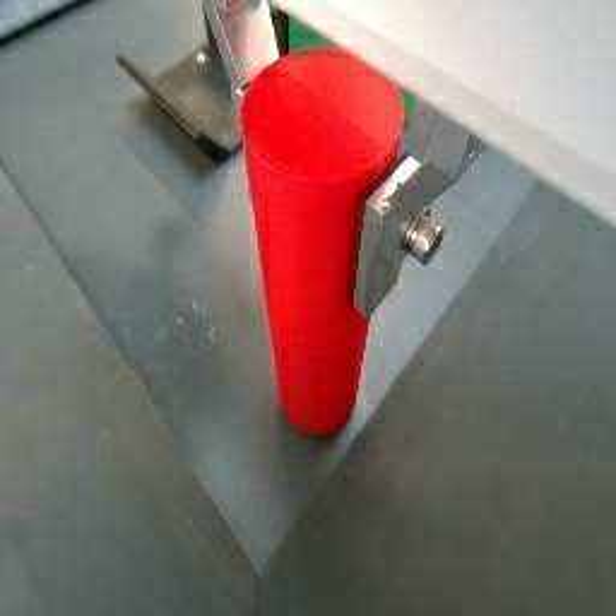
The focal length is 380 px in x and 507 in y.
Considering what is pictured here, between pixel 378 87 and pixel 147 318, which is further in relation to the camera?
pixel 147 318

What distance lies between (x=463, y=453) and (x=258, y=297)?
158mm

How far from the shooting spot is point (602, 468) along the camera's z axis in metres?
0.124

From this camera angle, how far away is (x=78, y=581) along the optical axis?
14.5cm

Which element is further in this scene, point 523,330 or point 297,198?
point 523,330

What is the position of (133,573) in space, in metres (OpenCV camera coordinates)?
(-0.071, 0.084, 0.157)

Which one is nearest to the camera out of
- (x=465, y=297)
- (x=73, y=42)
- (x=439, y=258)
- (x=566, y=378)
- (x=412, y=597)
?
(x=412, y=597)

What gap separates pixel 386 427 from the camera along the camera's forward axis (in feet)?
0.686

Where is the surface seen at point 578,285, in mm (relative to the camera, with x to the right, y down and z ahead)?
(143, -9, 192)

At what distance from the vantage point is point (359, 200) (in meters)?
0.112

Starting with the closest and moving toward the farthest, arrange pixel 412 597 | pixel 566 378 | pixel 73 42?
pixel 412 597, pixel 566 378, pixel 73 42

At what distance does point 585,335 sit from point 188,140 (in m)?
0.317

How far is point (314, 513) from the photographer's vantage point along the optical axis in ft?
0.650

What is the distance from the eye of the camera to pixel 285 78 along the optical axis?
12.1 centimetres

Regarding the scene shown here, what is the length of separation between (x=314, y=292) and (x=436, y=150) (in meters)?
0.056

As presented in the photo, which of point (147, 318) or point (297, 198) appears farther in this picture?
point (147, 318)

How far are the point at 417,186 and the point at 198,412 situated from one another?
7.12 inches

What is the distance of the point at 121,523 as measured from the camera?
0.553 ft

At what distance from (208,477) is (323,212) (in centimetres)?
15.8

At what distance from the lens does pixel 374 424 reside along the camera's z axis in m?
0.220

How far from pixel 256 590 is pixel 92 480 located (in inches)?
3.47

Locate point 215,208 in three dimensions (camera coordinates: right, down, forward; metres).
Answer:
(-0.070, -0.062, 0.309)

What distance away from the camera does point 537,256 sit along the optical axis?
23.2cm
